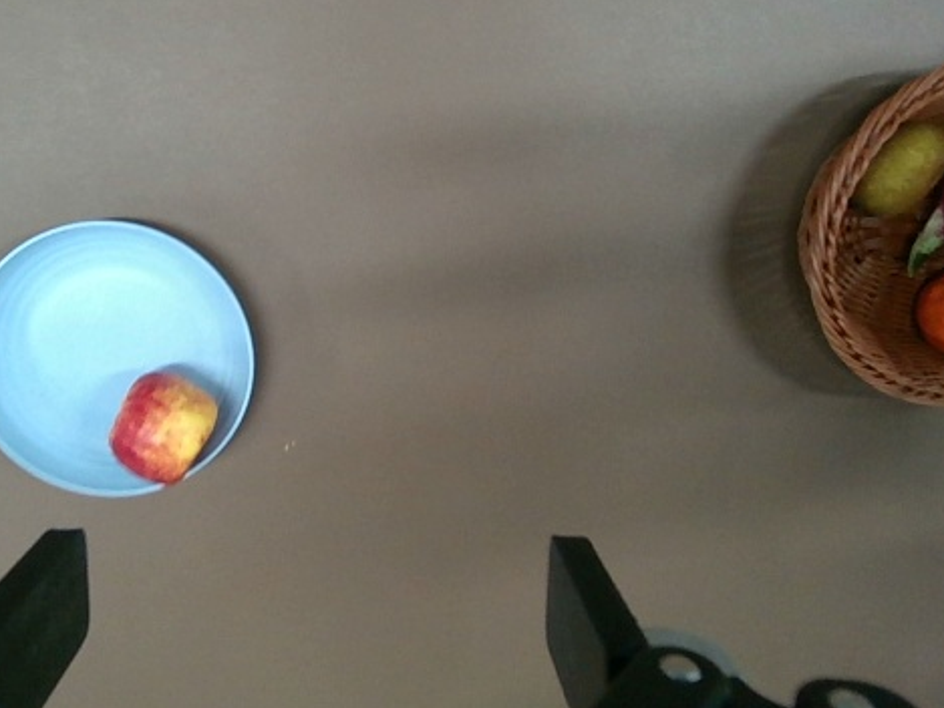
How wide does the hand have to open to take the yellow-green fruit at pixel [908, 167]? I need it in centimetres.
4.3 cm

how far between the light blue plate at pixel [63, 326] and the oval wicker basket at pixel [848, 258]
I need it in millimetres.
576 mm

